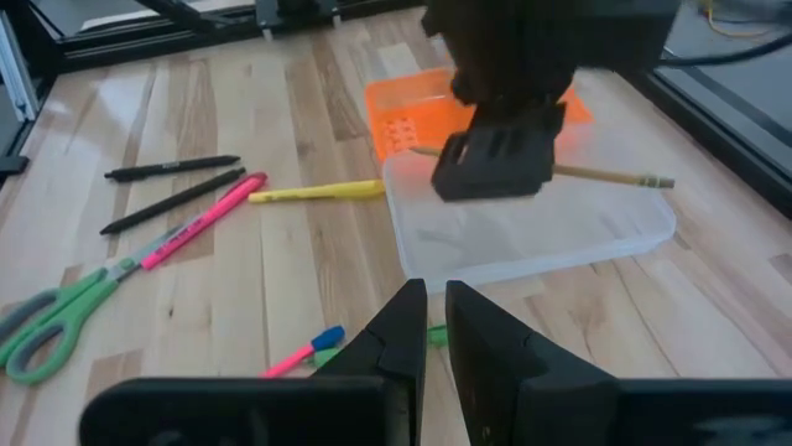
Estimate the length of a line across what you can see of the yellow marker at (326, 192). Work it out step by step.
Physical span ≈ 13.3 cm
Endpoints: (249, 199), (384, 187)
Span in pixels = √((384 − 249)² + (199 − 187)²) = 136 px
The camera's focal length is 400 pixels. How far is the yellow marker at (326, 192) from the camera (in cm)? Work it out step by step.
Depth = focal length × physical span / span in pixels = 400 × 13.3 / 136 = 39.1 cm
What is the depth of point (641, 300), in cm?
30.8
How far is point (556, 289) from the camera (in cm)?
31.8
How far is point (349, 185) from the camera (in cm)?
39.0
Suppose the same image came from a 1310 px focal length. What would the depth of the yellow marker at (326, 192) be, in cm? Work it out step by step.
Depth = focal length × physical span / span in pixels = 1310 × 13.3 / 136 = 128.1 cm
